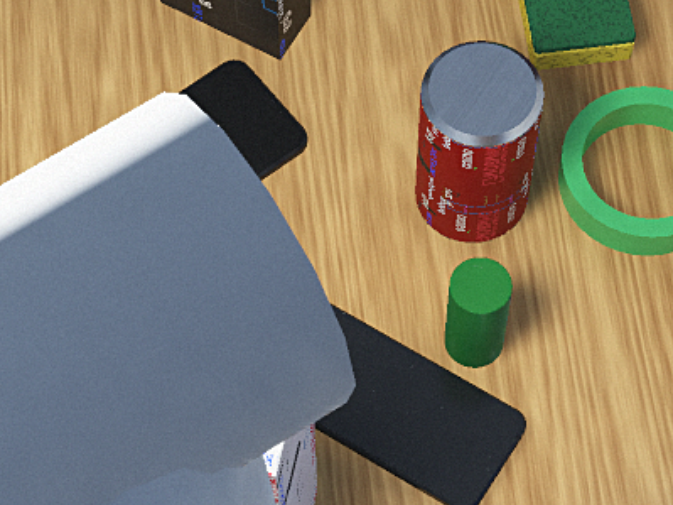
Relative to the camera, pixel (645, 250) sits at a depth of 1.21 m.
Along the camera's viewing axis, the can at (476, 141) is 1.11 m out.
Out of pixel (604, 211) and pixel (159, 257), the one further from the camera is pixel (604, 211).
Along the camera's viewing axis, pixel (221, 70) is 1.27 m out.
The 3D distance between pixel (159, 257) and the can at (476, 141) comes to 0.65 m.
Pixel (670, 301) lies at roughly 1.20 m from the camera.
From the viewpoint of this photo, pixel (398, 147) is 1.25 m away.
